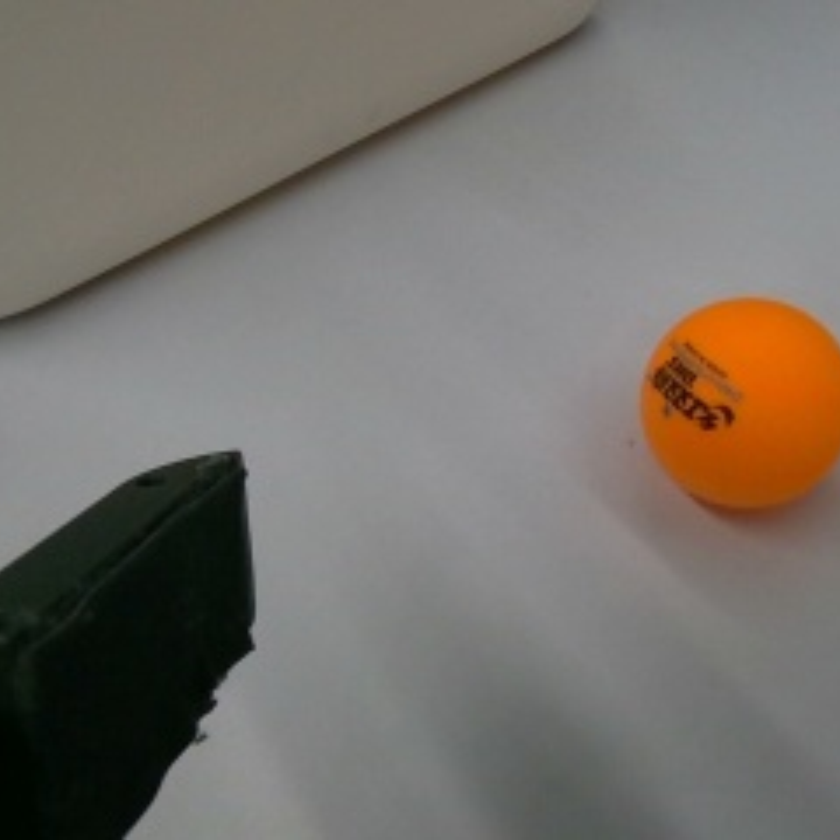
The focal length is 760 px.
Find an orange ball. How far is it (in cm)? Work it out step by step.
Location: (747, 383)
Endpoints: (749, 299), (749, 505)
Apparent size = 505 - 299 = 206 px
Physical size: about 3.8 cm
Depth = focal length * physical size / apparent size = 760 * 3.8 / 206 = 14.0 cm
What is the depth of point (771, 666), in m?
0.137
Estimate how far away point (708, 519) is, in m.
0.155
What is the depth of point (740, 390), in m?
0.130
